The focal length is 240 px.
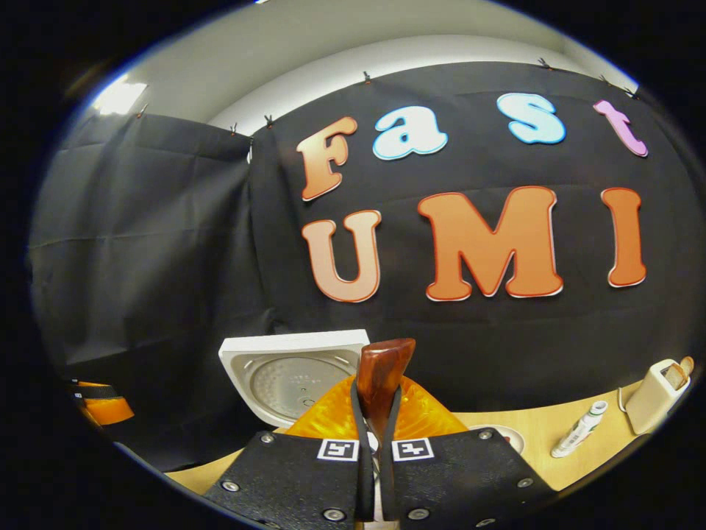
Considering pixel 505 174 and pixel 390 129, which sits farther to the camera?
pixel 390 129

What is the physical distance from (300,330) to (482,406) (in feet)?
2.478

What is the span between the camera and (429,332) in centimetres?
61.5

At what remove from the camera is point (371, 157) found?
2.243 ft

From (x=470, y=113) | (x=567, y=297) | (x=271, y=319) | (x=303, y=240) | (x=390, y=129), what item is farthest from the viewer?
(x=271, y=319)

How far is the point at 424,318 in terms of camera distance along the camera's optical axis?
0.623 meters

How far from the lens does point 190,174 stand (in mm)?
751

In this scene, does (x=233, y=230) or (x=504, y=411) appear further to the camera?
(x=233, y=230)

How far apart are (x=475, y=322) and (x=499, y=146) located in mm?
559

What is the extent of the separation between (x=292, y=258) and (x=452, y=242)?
2.015ft

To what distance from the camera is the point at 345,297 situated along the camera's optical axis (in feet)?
2.526

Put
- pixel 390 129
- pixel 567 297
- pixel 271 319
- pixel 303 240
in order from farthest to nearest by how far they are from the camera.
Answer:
pixel 271 319, pixel 303 240, pixel 390 129, pixel 567 297

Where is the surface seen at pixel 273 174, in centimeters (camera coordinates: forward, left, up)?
(93.9, 35.9, 45.7)

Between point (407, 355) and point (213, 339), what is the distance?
879mm

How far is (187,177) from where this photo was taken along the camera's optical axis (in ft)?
2.419

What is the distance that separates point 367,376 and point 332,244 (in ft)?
2.284

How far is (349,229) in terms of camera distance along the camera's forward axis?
728mm

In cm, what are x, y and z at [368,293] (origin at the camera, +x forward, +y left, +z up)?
(71.6, -4.8, -9.9)

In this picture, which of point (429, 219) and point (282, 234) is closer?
point (429, 219)

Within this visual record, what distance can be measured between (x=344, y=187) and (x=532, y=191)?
22.47 inches

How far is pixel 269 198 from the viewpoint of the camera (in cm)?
95.4

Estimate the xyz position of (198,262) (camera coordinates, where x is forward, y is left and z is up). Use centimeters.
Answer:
(75.3, 58.8, 1.5)

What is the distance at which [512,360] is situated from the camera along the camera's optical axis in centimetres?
48.9
